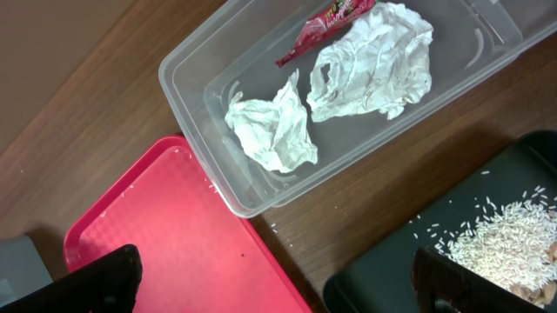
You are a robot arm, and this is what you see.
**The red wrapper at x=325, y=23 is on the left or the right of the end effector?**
right

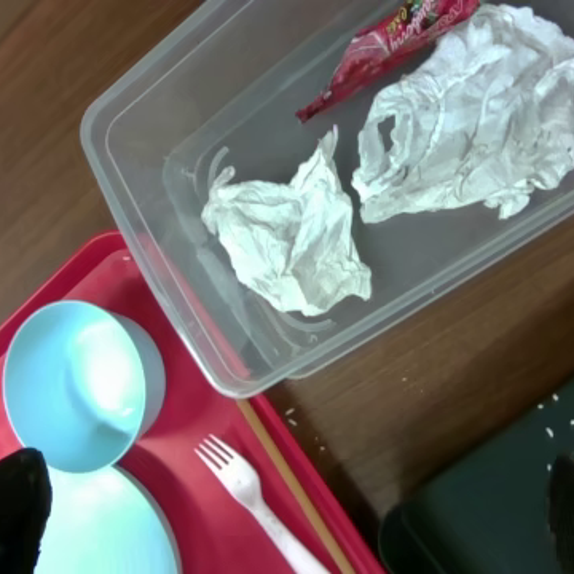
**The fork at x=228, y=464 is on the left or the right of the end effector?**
left

